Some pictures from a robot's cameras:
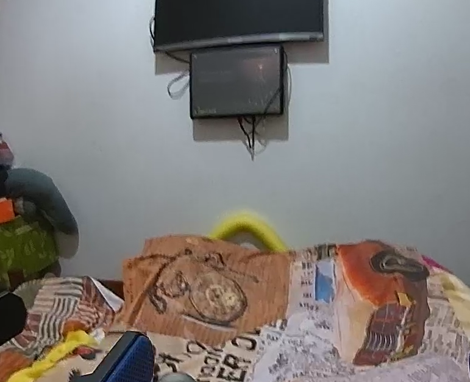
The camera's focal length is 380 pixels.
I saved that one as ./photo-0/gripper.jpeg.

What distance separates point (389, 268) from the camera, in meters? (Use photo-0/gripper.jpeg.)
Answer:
0.80 metres
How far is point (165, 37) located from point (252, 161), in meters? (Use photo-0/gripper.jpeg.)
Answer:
0.68 metres
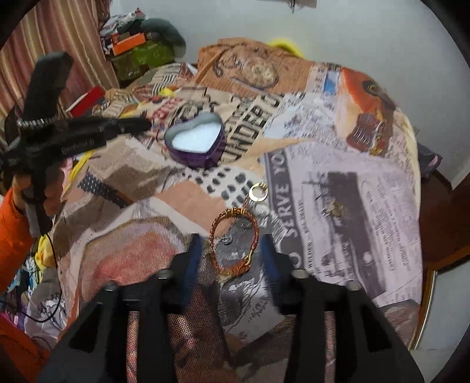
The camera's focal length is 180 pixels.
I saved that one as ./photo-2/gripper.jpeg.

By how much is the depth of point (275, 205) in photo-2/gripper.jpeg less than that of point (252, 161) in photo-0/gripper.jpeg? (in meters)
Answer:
1.42 metres
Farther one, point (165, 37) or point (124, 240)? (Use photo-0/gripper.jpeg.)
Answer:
point (124, 240)
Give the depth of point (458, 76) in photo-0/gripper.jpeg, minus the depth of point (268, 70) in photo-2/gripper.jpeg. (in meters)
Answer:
0.87 metres
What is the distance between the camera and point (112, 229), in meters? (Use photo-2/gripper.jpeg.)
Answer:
0.17 metres
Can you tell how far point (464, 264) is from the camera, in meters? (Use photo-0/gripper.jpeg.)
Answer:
1.48 metres
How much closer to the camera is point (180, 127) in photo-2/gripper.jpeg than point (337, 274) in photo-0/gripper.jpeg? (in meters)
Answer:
0.59 metres
